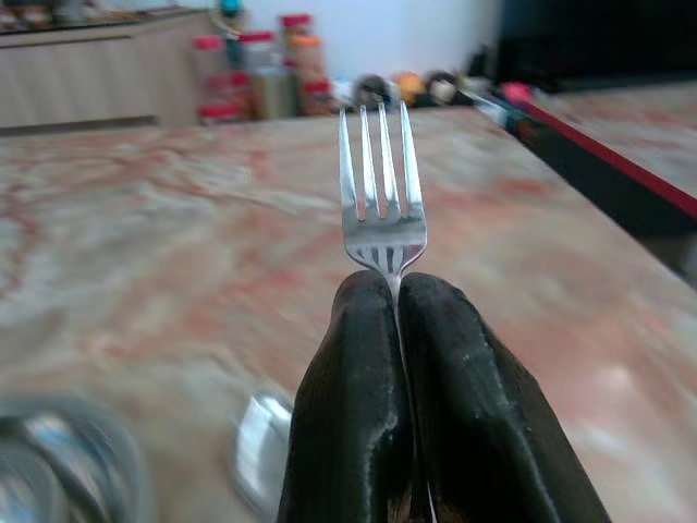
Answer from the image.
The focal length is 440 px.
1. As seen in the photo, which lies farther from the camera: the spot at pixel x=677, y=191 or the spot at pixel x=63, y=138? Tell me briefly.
the spot at pixel x=63, y=138
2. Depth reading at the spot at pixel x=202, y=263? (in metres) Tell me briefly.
I'd say 0.397 meters.
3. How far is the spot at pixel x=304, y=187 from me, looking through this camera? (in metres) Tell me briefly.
0.524 meters or so.
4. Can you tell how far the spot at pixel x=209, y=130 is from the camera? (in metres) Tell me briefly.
The spot at pixel x=209, y=130 sits about 0.789 meters away.
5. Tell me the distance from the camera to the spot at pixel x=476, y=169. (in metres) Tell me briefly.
0.541 meters or so.
